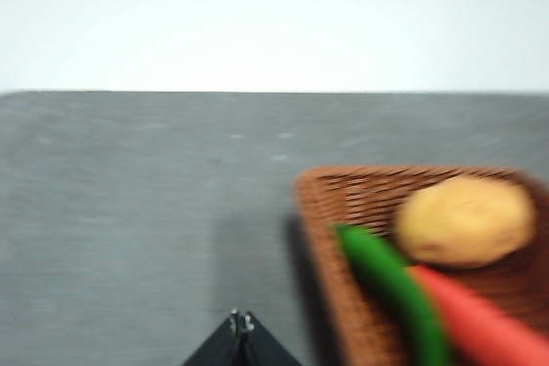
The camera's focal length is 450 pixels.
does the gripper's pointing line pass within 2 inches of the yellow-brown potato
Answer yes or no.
No.
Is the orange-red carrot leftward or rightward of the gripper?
Right.
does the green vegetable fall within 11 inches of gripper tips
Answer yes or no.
Yes.
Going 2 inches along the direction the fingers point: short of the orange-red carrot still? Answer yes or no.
Yes.
